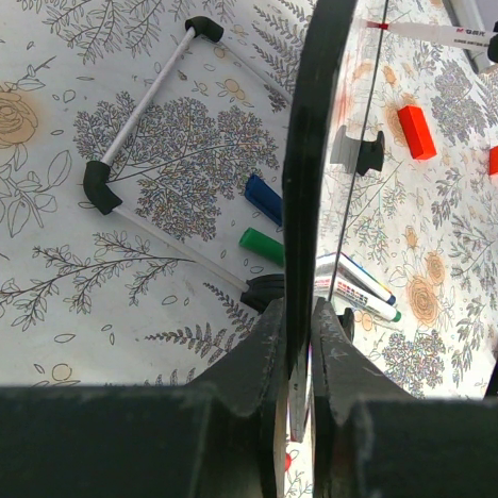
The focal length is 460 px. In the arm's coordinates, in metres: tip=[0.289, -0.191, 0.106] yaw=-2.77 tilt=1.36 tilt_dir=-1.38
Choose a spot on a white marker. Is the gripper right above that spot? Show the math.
White marker: pixel (363, 301)
Spot straight below the gripper: (165, 357)
Offset right in the picture ≈ 0.136 m
Offset up in the picture ≈ 0.055 m
Picture right, in the arm's axes = (cos(yaw), sin(yaw)) = (cos(-2.77), sin(-2.77)) = (-0.932, -0.363)
Picture up, in the arm's axes = (-sin(yaw), cos(yaw)) = (0.363, -0.932)
Move = offset right × picture right + offset up × picture up = 0.136 × (-0.932, -0.363) + 0.055 × (0.363, -0.932) = (-0.107, -0.101) m
Target = tip + move = (0.289, -0.191) + (-0.107, -0.101) = (0.182, -0.292) m
Length of the move = √((-0.107)² + (-0.101)²) = 0.147 m
Lined up (within 0.02 m)? 0.147 ≥ 0.02, so no
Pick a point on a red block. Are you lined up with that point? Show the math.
Red block: pixel (413, 121)
Spot straight below the gripper: (165, 357)
Offset right in the picture ≈ 0.209 m
Offset up in the picture ≈ 0.247 m
Picture right, in the arm's axes = (cos(yaw), sin(yaw)) = (cos(-2.77), sin(-2.77)) = (-0.932, -0.363)
Picture up, in the arm's axes = (-sin(yaw), cos(yaw)) = (0.363, -0.932)
Move = offset right × picture right + offset up × picture up = 0.209 × (-0.932, -0.363) + 0.247 × (0.363, -0.932) = (-0.105, -0.306) m
Target = tip + move = (0.289, -0.191) + (-0.105, -0.306) = (0.184, -0.497) m
Length of the move = √((-0.105)² + (-0.306)²) = 0.324 m
Lined up (within 0.02 m)? 0.324 ≥ 0.02, so no
